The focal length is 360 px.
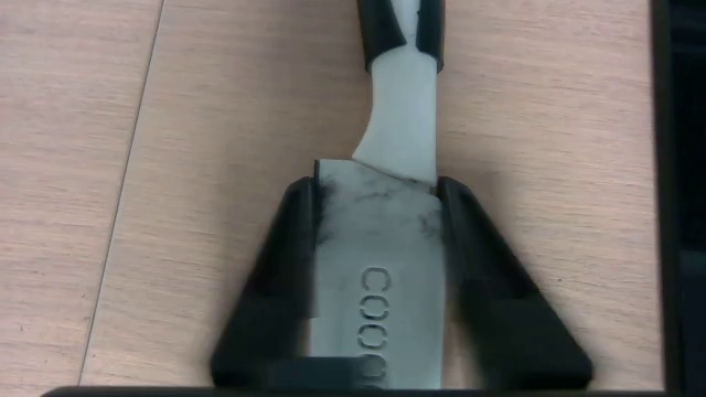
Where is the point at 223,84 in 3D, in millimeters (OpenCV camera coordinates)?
(-57, -51, 158)

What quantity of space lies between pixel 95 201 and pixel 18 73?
0.241ft

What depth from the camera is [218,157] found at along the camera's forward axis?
0.512ft

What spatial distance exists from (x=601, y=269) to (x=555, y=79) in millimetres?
82

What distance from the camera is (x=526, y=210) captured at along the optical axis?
151 millimetres

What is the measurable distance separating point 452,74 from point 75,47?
0.569ft

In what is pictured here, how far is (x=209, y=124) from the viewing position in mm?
158

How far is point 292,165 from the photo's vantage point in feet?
0.504

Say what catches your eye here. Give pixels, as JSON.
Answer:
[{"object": "knife", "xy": [403, 116]}]

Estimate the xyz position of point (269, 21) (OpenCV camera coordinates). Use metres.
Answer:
(-0.036, -0.080, 0.160)

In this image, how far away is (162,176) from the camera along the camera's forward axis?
0.155 metres

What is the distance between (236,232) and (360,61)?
3.58 inches

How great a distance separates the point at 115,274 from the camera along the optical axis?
14.7 cm

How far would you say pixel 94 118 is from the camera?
16.0 cm

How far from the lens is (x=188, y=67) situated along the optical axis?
0.523 ft
